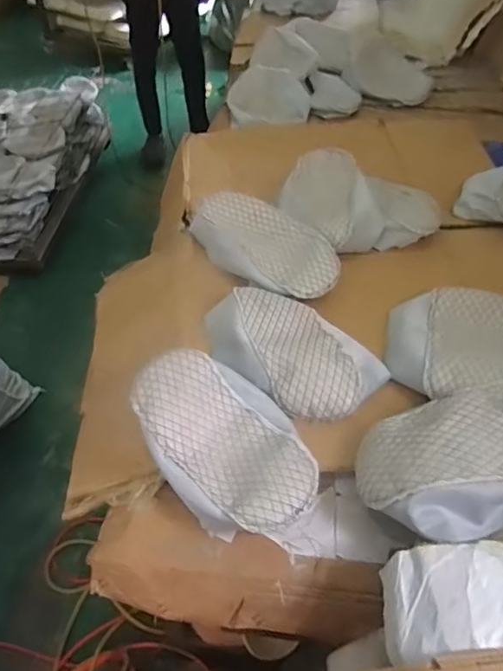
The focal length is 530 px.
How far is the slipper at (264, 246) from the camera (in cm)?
108.2
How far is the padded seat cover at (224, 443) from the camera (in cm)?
79.8
